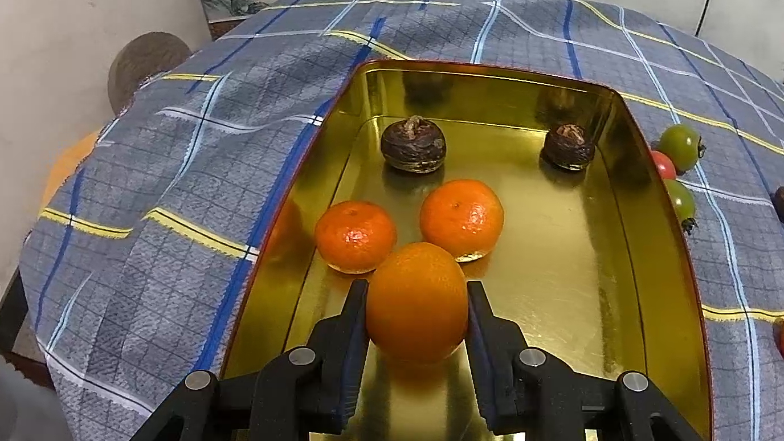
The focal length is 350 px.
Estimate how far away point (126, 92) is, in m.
1.010
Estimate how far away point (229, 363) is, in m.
0.097
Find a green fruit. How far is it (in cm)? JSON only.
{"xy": [681, 143], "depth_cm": 20.0}
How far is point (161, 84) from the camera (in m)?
0.311
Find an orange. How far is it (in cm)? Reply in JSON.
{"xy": [418, 292], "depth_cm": 9.8}
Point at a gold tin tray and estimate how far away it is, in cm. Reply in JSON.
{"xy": [589, 266], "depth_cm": 17.2}
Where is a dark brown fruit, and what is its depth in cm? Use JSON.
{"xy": [412, 146], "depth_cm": 19.7}
